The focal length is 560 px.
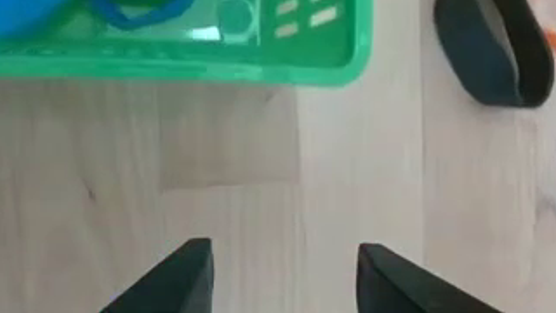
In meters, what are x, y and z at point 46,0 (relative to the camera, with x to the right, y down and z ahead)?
(-0.054, -0.036, 0.128)

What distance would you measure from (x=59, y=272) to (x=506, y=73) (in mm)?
162

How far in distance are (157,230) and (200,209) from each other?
0.016 m

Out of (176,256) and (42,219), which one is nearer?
(176,256)

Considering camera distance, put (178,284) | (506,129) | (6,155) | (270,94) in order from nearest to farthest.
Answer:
1. (178,284)
2. (6,155)
3. (270,94)
4. (506,129)

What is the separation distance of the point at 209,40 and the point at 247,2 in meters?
0.018

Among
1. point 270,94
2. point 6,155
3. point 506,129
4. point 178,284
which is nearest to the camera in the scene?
point 178,284

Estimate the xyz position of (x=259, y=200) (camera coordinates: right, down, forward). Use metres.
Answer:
(-0.007, 0.015, 0.194)

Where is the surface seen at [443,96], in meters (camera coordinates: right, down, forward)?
(0.059, -0.022, 0.209)

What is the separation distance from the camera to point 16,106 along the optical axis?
172 millimetres

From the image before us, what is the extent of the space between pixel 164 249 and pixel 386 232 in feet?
0.261

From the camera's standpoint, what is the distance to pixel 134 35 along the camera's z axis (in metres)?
0.178

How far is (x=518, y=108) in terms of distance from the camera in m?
0.202

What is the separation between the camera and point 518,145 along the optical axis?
21.8 cm

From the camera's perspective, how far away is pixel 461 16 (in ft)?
0.649

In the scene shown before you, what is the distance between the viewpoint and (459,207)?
214mm

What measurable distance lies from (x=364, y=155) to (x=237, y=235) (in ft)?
0.173

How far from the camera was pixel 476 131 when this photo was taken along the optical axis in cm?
21.3

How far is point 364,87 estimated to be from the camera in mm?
201

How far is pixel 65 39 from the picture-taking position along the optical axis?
0.563ft

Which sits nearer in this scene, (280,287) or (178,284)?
(178,284)

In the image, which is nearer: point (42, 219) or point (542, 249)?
point (42, 219)
